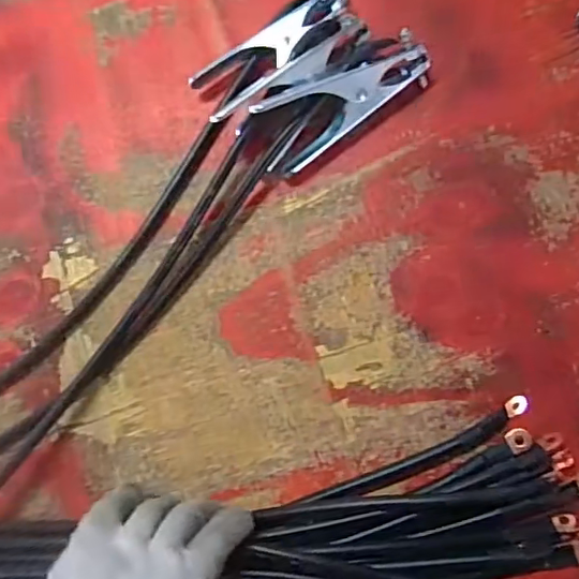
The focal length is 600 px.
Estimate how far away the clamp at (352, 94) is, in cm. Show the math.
Opposite edges: (267, 169), (427, 79)
Actual size ~ 13.6 cm
Apparent size = sqrt((427 - 267)**2 + (169 - 79)**2) = 184 px
Distance from the camera = focal length * actual size / apparent size = 600 * 13.6 / 184 = 44.3 cm
